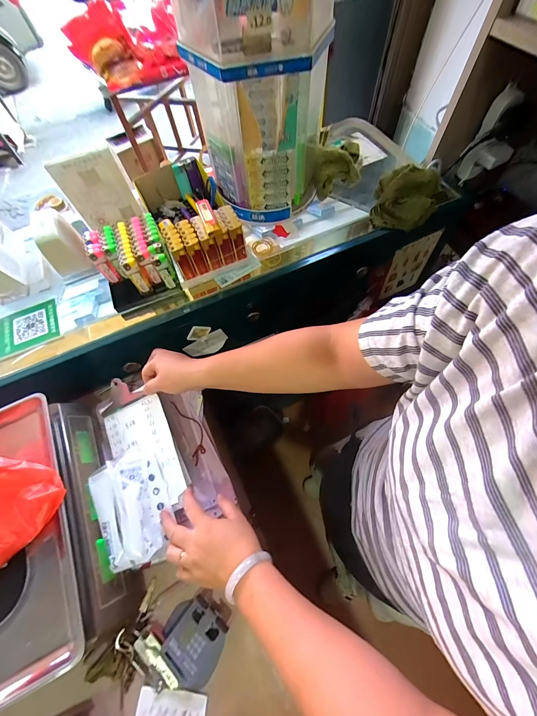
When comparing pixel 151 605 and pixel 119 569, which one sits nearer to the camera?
pixel 119 569

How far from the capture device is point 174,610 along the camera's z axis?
39.6cm

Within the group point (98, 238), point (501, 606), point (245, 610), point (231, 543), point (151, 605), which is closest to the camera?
point (501, 606)

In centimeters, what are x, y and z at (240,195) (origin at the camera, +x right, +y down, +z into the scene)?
(-5.2, -30.5, 52.7)

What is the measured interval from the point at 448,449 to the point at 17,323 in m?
0.656

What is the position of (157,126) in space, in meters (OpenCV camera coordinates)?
(-0.839, -1.749, 2.116)

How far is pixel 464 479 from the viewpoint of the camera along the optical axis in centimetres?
20.0

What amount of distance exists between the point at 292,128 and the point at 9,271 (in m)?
0.511

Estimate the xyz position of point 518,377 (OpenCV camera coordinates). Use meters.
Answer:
(0.157, 0.012, 0.177)

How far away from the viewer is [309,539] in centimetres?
117.3

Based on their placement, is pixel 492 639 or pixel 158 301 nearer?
pixel 492 639

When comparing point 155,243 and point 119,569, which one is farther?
point 155,243

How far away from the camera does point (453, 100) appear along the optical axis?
536mm

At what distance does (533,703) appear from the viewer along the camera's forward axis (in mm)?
149

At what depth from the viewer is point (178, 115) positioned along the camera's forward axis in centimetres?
206.5

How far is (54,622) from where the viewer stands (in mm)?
322

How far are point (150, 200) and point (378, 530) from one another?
2.238ft

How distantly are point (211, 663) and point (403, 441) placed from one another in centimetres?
38.5

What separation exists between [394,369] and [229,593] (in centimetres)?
30.1

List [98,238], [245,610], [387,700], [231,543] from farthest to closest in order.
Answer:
[98,238]
[231,543]
[245,610]
[387,700]

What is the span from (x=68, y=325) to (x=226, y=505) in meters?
0.651

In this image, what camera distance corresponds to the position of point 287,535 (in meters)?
1.163

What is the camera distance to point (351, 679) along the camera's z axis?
0.234 metres
